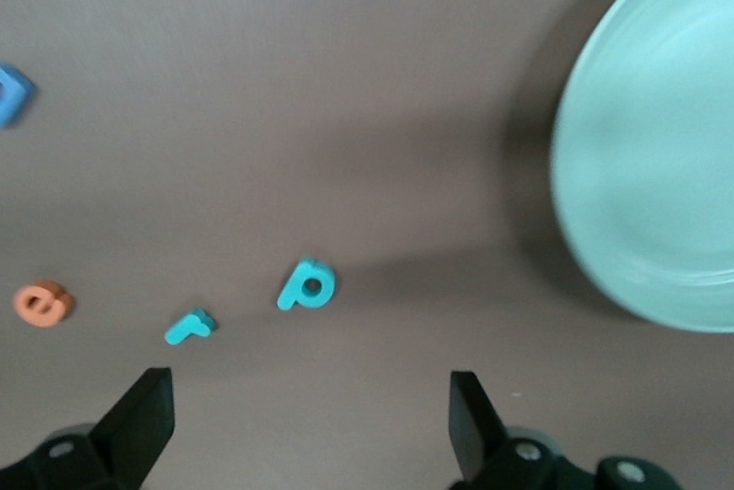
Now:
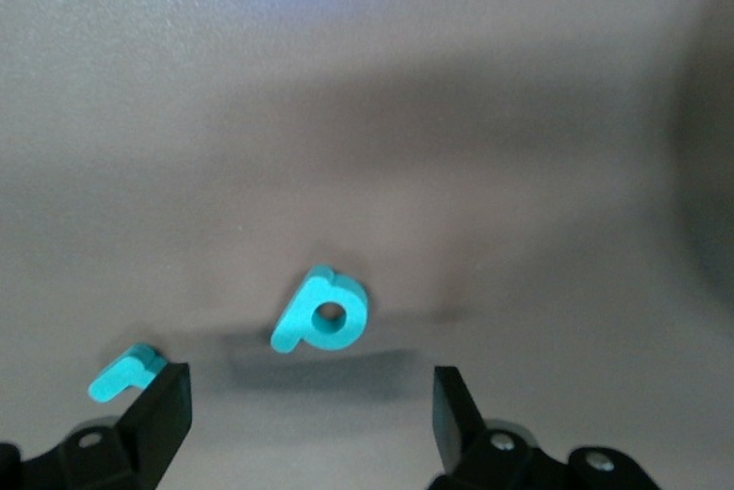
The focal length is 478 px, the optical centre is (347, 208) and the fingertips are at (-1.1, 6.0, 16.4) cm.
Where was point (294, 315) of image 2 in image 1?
[291, 287]
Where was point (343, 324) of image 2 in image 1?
[320, 291]
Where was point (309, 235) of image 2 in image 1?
[300, 238]
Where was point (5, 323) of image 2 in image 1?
[112, 296]
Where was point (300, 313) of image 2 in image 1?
[294, 285]
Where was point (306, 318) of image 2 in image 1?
[298, 288]
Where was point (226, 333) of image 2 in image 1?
[251, 298]
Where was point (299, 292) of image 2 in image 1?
[293, 273]
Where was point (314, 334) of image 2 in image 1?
[303, 297]
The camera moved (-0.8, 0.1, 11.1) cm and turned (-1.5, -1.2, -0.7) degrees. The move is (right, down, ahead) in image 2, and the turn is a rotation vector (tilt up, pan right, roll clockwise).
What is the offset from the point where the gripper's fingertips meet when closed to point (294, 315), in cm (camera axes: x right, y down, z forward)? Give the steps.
Same point in image 1: (291, 287)
Lens distortion: small
With the camera's turn undone = (291, 287) rotated by (1.5, 1.2, 0.7) degrees = (300, 273)
Disparity in y = 273 - 315 = -42 px
Pixels from centre = 273 - 208 = 65 px
Depth = (focal length * move down - pixels from centre * move ahead) / disparity = (478 * 0.1 - 65 * 11.1) / (-42) = (47.8 - 721.5) / (-42) = -673.7 / (-42) = 16.0 cm
Right of the camera = (x - centre x) * depth / focal length = (294 - 347) * 16.0 / 478 = -1.8 cm
Down from the camera = (y - centre y) * depth / focal length = (315 - 208) * 16.0 / 478 = 3.6 cm
From the fingertips = (right, down, depth) - fingertips = (-1.8, 3.6, 16.0) - (-1.1, 6.0, 16.4) = (-0.7, -2.4, -0.4) cm
Is that point where the fingertips would close? no
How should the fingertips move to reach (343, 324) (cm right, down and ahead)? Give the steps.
Same point in image 1: (320, 291)
Lens distortion: small
With the camera's turn undone = (320, 291) rotated by (1.5, 1.2, 0.7) degrees = (329, 278)
Disparity in y = 278 - 324 = -46 px
Pixels from centre = 278 - 208 = 70 px
Depth = (focal length * move down - pixels from centre * move ahead) / disparity = (478 * 0.1 - 70 * 11.1) / (-46) = (47.8 - 777) / (-46) = -729.2 / (-46) = 15.9 cm
Right of the camera = (x - centre x) * depth / focal length = (343 - 347) * 15.9 / 478 = -0.1 cm
Down from the camera = (y - centre y) * depth / focal length = (324 - 208) * 15.9 / 478 = 3.9 cm
From the fingertips = (right, down, depth) - fingertips = (-0.1, 3.9, 15.9) - (-1.1, 6.0, 16.4) = (1.0, -2.1, -0.5) cm
Is that point where the fingertips would close? no
